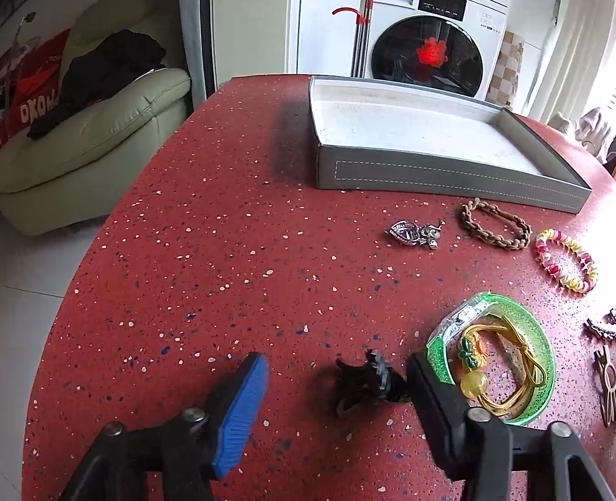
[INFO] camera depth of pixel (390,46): 96.9 centimetres
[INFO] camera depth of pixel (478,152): 27.3 centimetres
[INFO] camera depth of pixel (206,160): 25.3 centimetres
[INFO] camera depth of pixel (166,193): 22.2 centimetres
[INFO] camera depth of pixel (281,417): 11.1 centimetres
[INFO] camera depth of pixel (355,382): 11.3 centimetres
